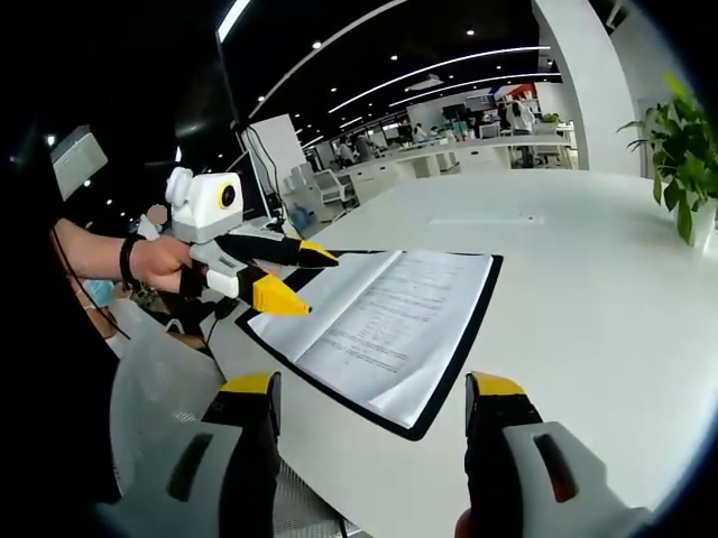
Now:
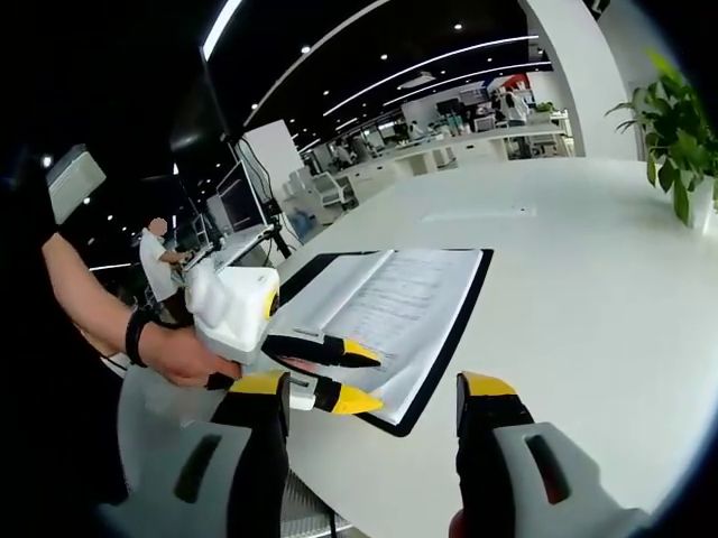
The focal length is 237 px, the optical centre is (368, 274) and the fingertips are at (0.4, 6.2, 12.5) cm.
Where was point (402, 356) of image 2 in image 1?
[414, 357]
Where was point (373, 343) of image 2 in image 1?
[382, 343]
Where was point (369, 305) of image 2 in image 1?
[379, 305]
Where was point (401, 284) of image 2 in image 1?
[411, 285]
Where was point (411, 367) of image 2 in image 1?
[424, 369]
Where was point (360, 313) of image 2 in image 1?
[369, 312]
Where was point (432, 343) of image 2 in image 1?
[445, 346]
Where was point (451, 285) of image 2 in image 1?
[462, 289]
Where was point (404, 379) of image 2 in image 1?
[417, 381]
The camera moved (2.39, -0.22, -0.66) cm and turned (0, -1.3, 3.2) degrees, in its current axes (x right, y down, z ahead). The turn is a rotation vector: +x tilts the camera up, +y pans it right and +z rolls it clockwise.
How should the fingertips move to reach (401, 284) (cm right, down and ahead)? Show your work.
Match in image 1: (411, 285)
Lens distortion: small
Corrected for the turn = (411, 285) rotated by (0, 1.3, -3.2) degrees = (417, 282)
Shift in x = 417 - 401 = 16 px
Pixels from centre = 417 - 368 = 49 px
Depth = (focal length × move right - pixels from centre × move ahead) / shift = (237 × 2.39 - 49 × (-0.66)) / 16 = (566.43 - (-32.34)) / 16 = 598.77 / 16 = 37.4 cm
Right of the camera = (x - centre x) × depth / focal length = (401 - 368) × 37.4 / 237 = 5.2 cm
Down from the camera = (y - centre y) × depth / focal length = (284 - 274) × 37.4 / 237 = 1.6 cm
Offset = (right, down, depth) - fingertips = (5.2, 1.6, 37.4) - (0.4, 6.2, 12.5) = (4.8, -4.6, 24.9) cm
Between the fingers? no
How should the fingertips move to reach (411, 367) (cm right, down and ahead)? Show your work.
Match in image 1: (424, 369)
Lens distortion: too large to triangulate
Estimated depth ≈ 23.1 cm
Right of the camera ≈ 4.5 cm
Down from the camera ≈ 9.7 cm
Offset = (right, down, depth) - fingertips = (4.5, 9.7, 23.1) - (0.4, 6.2, 12.5) = (4.1, 3.5, 10.6) cm
Between the fingers? no
